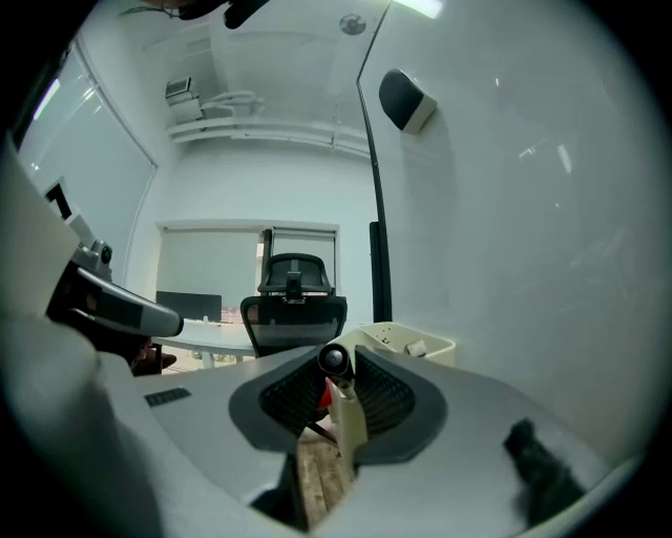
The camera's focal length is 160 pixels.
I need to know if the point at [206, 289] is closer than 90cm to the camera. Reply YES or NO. NO
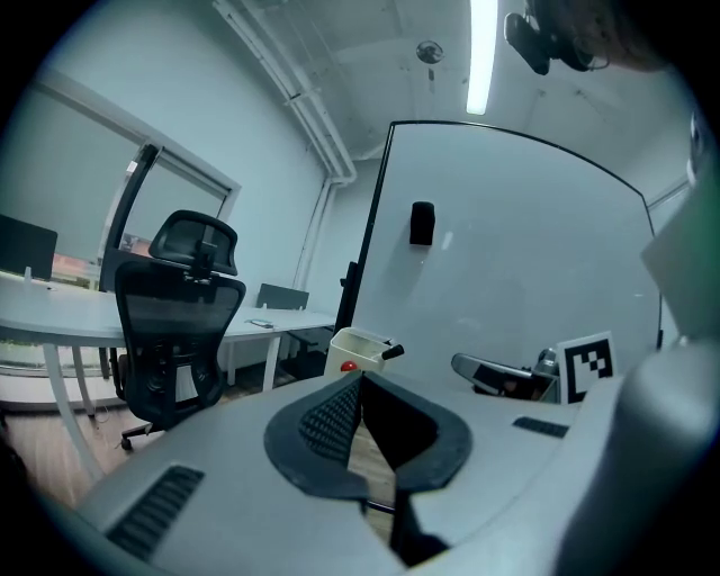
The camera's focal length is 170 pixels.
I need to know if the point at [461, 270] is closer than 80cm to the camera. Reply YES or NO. YES
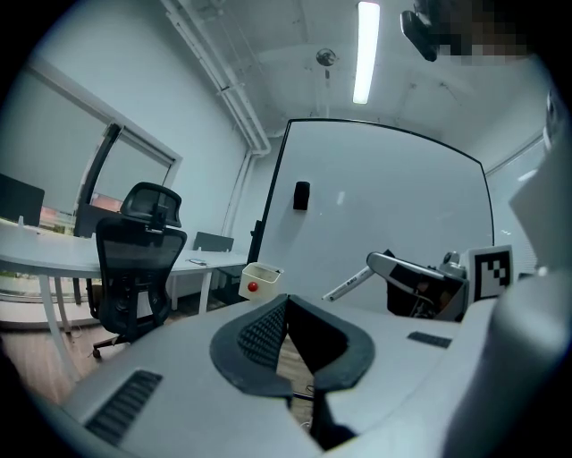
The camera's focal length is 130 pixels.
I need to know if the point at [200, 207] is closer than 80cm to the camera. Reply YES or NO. NO
